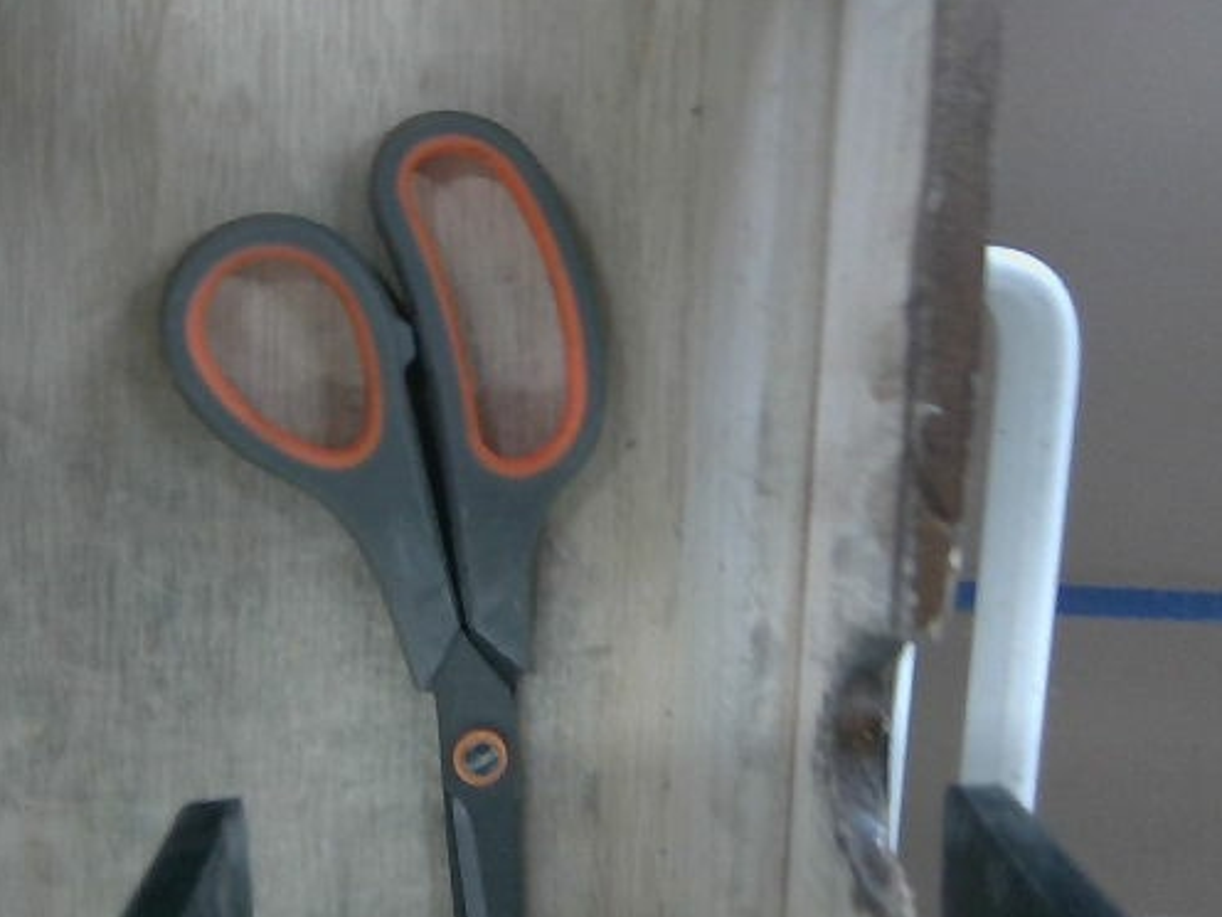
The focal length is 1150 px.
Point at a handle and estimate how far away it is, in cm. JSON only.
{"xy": [506, 491], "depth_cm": 20.9}
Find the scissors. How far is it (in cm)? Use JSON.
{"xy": [452, 546], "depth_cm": 21.1}
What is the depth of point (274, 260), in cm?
20.8
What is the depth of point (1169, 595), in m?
0.358
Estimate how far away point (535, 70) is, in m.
0.213
